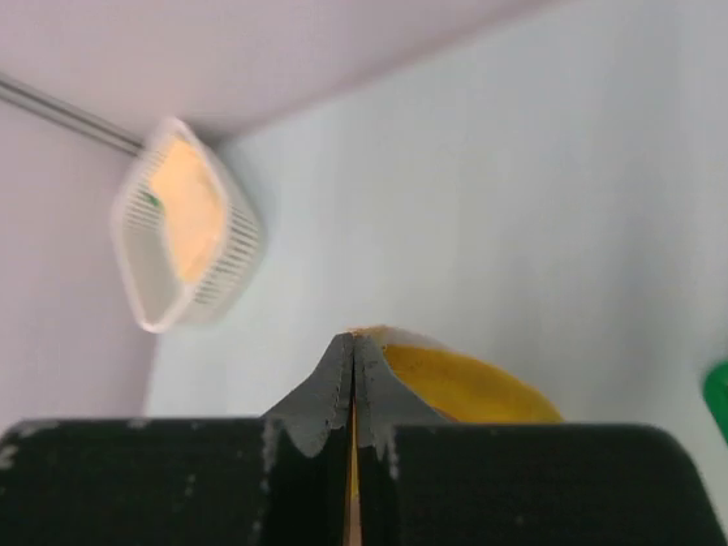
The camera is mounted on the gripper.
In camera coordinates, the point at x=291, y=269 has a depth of seventy centimetres.
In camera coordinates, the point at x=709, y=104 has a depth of forty-one centimetres.
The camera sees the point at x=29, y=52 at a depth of sixty-seven centimetres.
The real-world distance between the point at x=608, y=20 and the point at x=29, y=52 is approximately seventy-two centimetres.
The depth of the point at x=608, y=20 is forty-nine centimetres.
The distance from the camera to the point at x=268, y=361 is sixty-eight centimetres.
